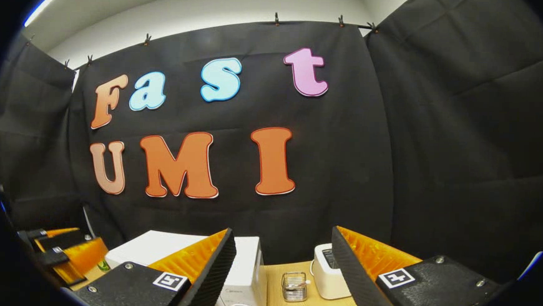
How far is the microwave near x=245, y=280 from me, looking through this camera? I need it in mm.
337 millimetres
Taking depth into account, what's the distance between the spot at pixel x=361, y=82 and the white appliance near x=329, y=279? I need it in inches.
37.0 inches
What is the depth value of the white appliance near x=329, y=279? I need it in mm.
421 millimetres
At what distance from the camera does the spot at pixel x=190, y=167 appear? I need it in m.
0.791 metres
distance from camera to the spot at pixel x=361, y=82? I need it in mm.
856 millimetres
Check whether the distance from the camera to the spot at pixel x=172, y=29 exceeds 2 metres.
nope
